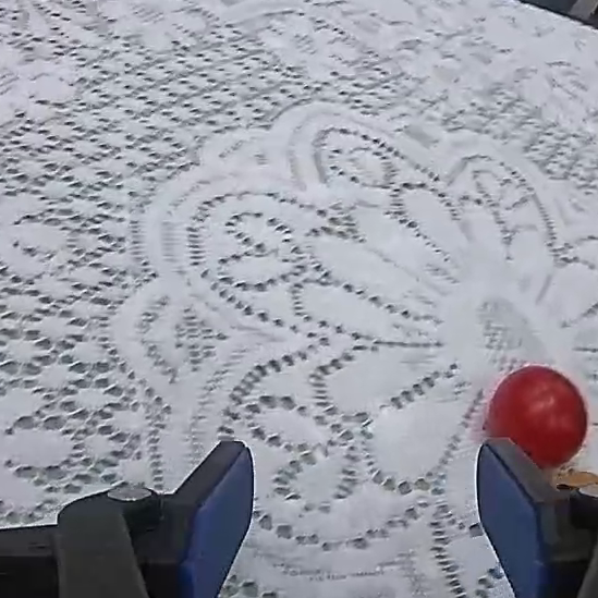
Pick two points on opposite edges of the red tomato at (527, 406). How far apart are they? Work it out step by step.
True size: about 3.0 cm
Edge pixels: (496, 388), (583, 440)
Apparent size = sqrt((583 - 496)^2 + (440 - 388)^2) = 101 px
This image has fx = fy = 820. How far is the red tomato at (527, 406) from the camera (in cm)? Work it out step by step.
Depth = focal length * true size / apparent size = 820 * 3.0 / 101 = 24.4 cm
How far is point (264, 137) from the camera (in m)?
0.30
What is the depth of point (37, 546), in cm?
9.4
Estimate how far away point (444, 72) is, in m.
0.41
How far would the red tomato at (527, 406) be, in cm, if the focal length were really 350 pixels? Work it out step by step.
Depth = focal length * true size / apparent size = 350 * 3.0 / 101 = 10.4 cm
